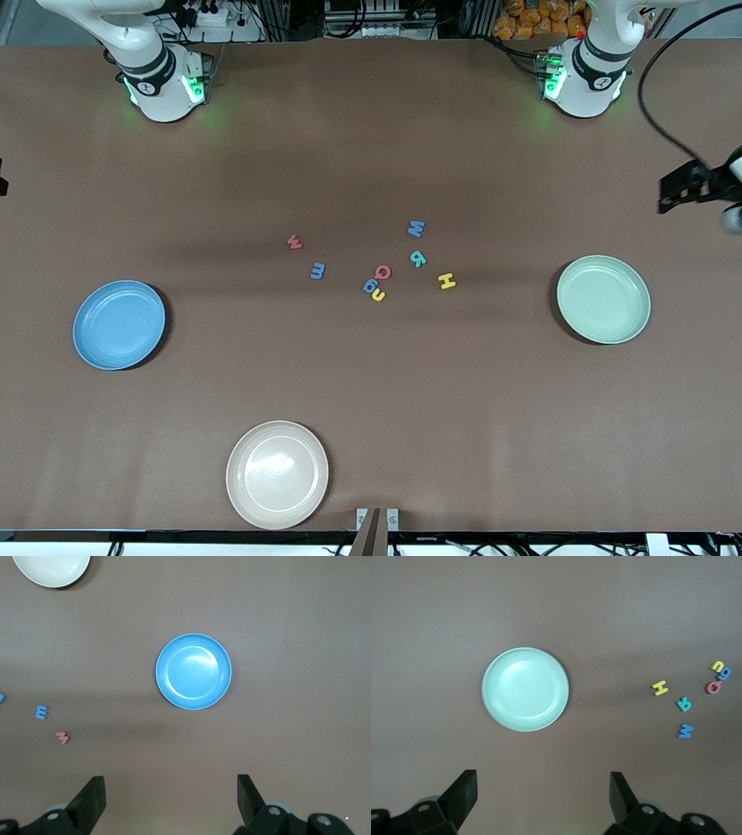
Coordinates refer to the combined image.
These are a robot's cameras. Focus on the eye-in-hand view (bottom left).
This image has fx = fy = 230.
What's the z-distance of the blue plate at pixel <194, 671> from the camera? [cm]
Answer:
The blue plate at pixel <194, 671> is at a depth of 60.1 cm.
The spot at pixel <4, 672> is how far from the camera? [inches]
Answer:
The z-distance from the camera to the spot at pixel <4, 672> is 23.9 in.
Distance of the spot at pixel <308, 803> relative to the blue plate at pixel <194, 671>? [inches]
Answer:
The spot at pixel <308, 803> lies at a distance from the blue plate at pixel <194, 671> of about 20.2 in.
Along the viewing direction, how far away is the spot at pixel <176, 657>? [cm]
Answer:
Along the camera's viewing axis, the spot at pixel <176, 657> is 59.7 cm out.
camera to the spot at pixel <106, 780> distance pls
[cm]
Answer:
The spot at pixel <106, 780> appears at a camera distance of 64.9 cm.
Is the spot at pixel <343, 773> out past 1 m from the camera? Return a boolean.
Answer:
False
